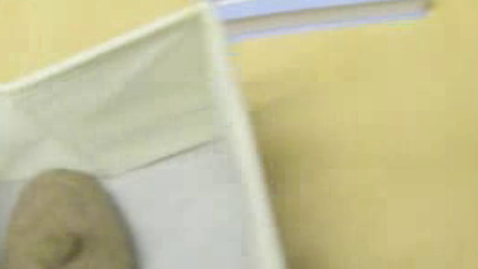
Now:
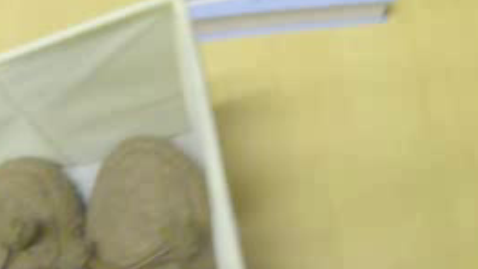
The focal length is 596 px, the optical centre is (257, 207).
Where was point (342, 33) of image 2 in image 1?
[382, 29]
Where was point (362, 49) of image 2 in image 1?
[402, 46]
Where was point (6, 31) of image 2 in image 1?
[33, 35]
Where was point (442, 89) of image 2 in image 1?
out of view
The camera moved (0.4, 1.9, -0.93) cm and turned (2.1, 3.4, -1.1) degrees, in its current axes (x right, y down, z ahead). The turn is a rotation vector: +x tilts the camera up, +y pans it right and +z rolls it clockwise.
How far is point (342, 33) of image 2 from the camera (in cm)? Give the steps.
Same point in image 1: (382, 29)
Lens distortion: too large to triangulate
Estimated depth ≈ 42.7 cm
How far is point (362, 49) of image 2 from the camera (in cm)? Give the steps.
Same point in image 1: (402, 46)
Lens distortion: too large to triangulate
Estimated depth ≈ 42.2 cm
